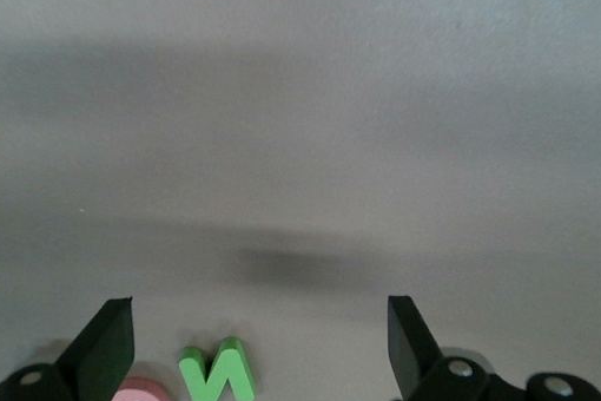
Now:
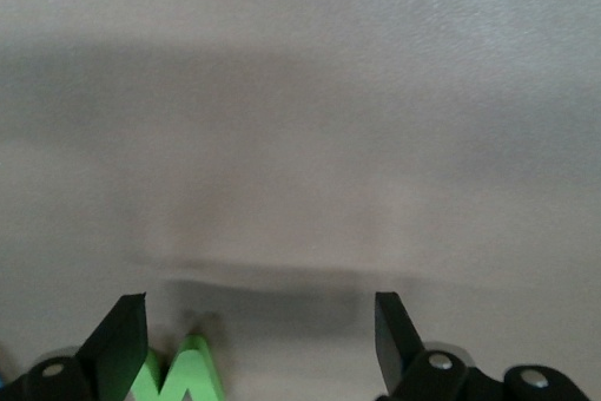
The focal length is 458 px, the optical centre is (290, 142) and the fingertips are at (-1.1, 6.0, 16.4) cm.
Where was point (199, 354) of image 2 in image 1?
[236, 352]
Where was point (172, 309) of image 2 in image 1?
[215, 318]
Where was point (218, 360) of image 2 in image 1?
[250, 356]
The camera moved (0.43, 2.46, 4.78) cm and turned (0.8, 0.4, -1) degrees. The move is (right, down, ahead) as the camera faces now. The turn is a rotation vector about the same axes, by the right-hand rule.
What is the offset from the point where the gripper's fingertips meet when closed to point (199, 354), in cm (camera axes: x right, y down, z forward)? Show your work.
Match in image 1: (236, 352)
Lens distortion: small
Corrected for the turn = (236, 352) rotated by (-0.8, -0.4, 1) degrees = (229, 359)
Shift in x = 229 - 199 = 30 px
Pixels from centre = 229 - 290 = -61 px
Depth = (focal length × move right - pixels from centre × move ahead) / shift = (458 × 0.43 - (-61) × 4.78) / 30 = (196.94 - (-291.58)) / 30 = 488.52 / 30 = 16.3 cm
Right of the camera = (x - centre x) × depth / focal length = (199 - 290) × 16.3 / 458 = -3.2 cm
Down from the camera = (y - centre y) × depth / focal length = (354 - 142) × 16.3 / 458 = 7.5 cm
Offset = (right, down, depth) - fingertips = (-3.2, 7.5, 16.3) - (-1.1, 6.0, 16.4) = (-2.1, 1.5, -0.1) cm
Would the fingertips close on that exact spot? maybe
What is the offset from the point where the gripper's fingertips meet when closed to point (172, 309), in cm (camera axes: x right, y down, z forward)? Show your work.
Match in image 1: (215, 318)
Lens distortion: small
Corrected for the turn = (215, 318) rotated by (-0.8, -0.4, 1) degrees = (208, 324)
Shift in x = 208 - 172 = 36 px
Pixels from centre = 208 - 290 = -82 px
Depth = (focal length × move right - pixels from centre × move ahead) / shift = (458 × 0.43 - (-82) × 4.78) / 36 = (196.94 - (-391.96)) / 36 = 588.9 / 36 = 16.4 cm
Right of the camera = (x - centre x) × depth / focal length = (172 - 290) × 16.4 / 458 = -4.2 cm
Down from the camera = (y - centre y) × depth / focal length = (309 - 142) × 16.4 / 458 = 6.0 cm
Offset = (right, down, depth) - fingertips = (-4.2, 6.0, 16.4) - (-1.1, 6.0, 16.4) = (-3.1, 0.0, 0.0) cm
Would the fingertips close on that exact spot? maybe
